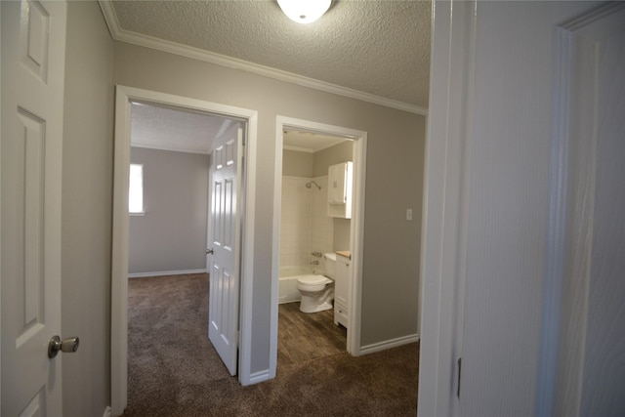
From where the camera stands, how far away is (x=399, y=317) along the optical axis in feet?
9.00

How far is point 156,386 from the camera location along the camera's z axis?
79.0 inches

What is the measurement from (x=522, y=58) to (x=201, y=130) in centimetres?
408

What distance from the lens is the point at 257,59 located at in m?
1.90

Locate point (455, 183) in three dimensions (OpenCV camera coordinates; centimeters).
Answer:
(26, -5, 48)

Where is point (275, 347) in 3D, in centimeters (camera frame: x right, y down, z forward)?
(-29, 111, 214)

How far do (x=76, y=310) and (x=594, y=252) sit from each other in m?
1.66

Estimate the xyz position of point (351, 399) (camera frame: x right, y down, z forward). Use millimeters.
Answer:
(280, 1387, 1932)

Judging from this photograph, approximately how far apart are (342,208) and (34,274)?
10.7 ft

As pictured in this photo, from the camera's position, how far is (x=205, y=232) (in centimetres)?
541

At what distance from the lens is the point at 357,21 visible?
1.50 m

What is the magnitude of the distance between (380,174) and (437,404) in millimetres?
2203

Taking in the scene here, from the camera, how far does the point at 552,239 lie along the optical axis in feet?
1.17

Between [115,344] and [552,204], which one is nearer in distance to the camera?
[552,204]

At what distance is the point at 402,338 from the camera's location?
2764 millimetres

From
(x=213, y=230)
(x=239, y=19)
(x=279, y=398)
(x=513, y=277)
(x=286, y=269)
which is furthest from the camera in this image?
(x=286, y=269)

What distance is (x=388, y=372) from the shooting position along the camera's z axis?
227 cm

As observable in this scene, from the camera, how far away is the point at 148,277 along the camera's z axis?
4883mm

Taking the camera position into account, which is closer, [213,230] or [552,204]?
[552,204]

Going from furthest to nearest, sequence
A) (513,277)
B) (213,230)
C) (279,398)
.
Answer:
(213,230) → (279,398) → (513,277)

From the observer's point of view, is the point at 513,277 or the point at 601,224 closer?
the point at 601,224

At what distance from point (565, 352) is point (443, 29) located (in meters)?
0.55

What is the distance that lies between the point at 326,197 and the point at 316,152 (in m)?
0.88
